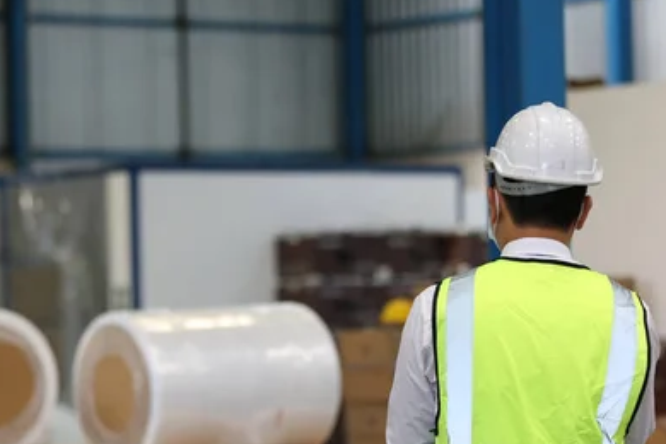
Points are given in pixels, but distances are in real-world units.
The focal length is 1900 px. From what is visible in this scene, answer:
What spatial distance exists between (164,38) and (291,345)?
16.9 meters

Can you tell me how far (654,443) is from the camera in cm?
1004

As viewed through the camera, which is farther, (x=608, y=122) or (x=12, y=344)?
(x=608, y=122)

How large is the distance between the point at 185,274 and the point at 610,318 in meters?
10.7

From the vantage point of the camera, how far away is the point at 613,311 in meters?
3.38

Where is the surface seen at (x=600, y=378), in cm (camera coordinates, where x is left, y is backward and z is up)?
(-47, -336, -28)

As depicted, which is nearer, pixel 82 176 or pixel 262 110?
pixel 82 176

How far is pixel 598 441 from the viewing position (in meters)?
3.37

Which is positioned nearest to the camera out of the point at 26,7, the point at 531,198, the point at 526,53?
the point at 531,198

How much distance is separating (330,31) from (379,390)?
14129 mm

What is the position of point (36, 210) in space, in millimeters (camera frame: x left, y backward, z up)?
(2346, -15033, 88)

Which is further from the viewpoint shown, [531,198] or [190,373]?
[190,373]

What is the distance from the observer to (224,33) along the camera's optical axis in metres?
23.9

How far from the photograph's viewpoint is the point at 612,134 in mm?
11699

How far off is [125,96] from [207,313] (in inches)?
648

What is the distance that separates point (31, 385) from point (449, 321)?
5091mm

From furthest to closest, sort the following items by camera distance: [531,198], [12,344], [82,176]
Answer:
1. [82,176]
2. [12,344]
3. [531,198]

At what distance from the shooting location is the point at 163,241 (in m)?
13.8

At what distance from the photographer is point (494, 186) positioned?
11.5ft

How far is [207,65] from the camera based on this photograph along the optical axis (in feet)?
78.0

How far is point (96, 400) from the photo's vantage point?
7336 millimetres

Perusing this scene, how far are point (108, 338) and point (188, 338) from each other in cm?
44

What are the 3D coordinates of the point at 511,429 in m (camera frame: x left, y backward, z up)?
(-0.31, -3.31, -0.36)
